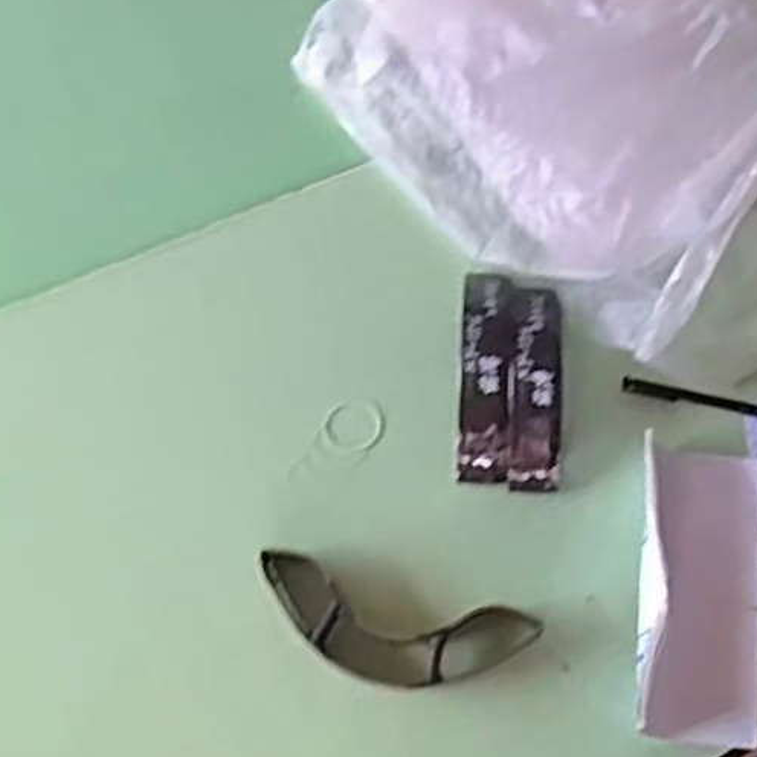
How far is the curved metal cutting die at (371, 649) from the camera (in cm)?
64.4
